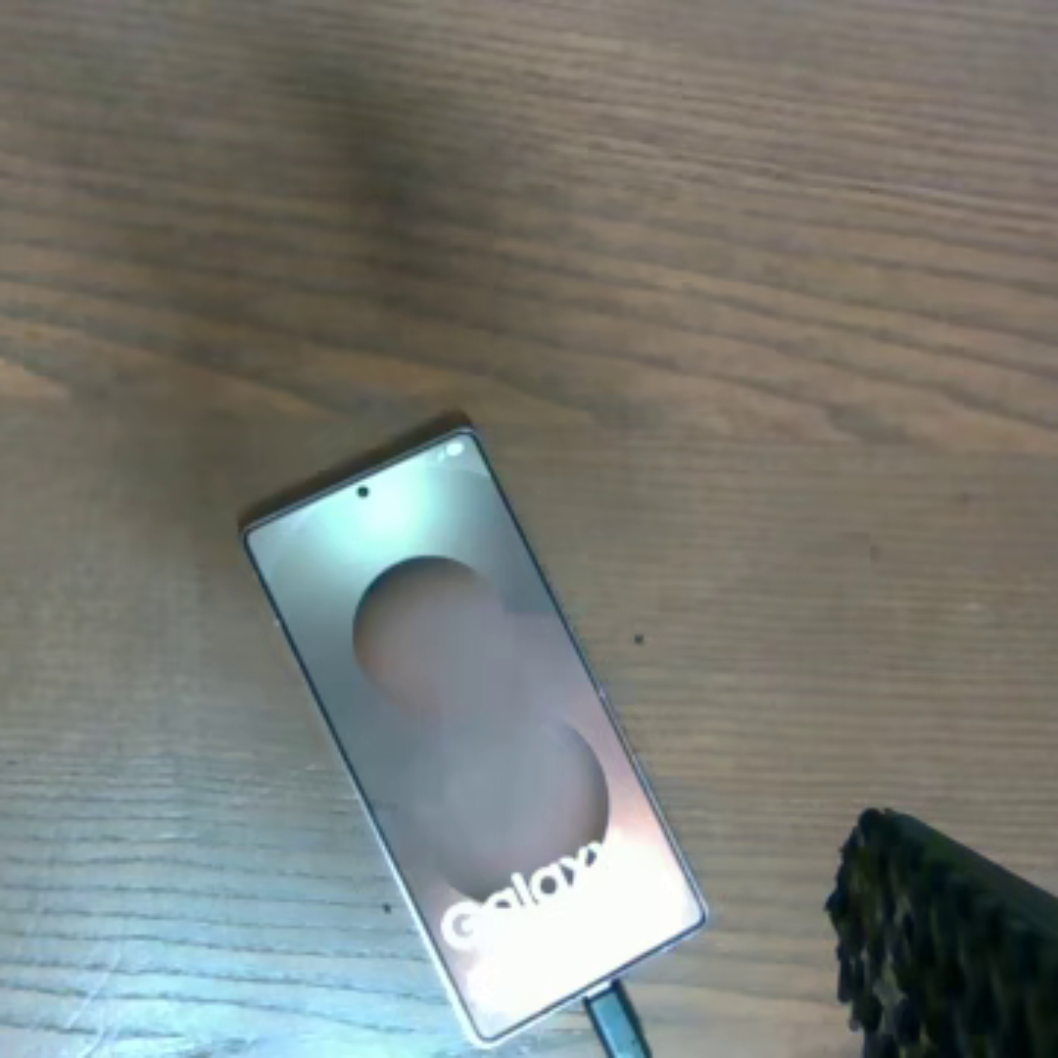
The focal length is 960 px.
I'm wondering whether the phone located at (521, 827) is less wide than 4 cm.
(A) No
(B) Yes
(A)
